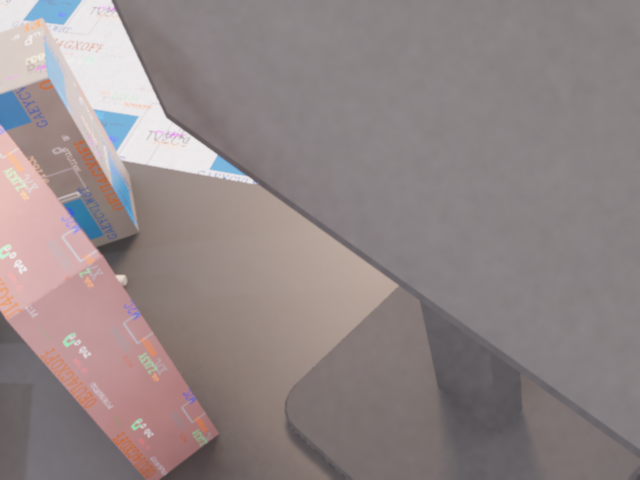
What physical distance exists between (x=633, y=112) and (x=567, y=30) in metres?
0.033

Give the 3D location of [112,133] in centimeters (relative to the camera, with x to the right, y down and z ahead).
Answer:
(-45.6, -23.4, 204.1)

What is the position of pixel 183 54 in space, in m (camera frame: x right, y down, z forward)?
(-0.082, -0.112, 0.559)

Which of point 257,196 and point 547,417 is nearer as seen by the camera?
point 547,417

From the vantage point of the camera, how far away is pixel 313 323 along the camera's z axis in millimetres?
722

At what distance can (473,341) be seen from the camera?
54.7 cm

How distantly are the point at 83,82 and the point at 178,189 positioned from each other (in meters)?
1.433

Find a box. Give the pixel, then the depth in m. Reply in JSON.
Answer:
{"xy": [63, 134], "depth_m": 0.711}

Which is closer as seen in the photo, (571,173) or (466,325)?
(571,173)

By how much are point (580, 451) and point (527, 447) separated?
0.034 m

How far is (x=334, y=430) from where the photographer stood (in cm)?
65.3

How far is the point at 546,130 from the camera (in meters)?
0.331

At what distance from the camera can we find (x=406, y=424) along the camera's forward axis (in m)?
0.644

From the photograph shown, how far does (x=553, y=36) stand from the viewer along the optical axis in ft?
0.964

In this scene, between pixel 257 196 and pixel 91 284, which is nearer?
pixel 91 284

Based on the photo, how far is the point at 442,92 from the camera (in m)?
0.366

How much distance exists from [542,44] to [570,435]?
382 millimetres

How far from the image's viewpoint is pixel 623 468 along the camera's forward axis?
1.955 feet
